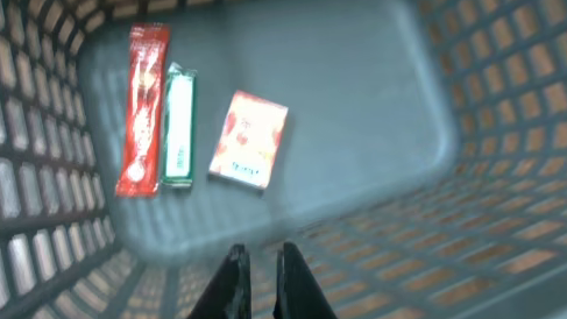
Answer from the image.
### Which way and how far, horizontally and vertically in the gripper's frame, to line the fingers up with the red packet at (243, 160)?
1.8 centimetres left and 8.8 centimetres down

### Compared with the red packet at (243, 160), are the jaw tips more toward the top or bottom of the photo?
bottom

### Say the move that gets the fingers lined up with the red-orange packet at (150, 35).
9.9 centimetres left and 0.2 centimetres up

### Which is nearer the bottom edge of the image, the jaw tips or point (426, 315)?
point (426, 315)

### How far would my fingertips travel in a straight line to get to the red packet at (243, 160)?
21.9 centimetres

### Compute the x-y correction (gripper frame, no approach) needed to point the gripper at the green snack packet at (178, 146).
7.2 centimetres left and 7.7 centimetres down

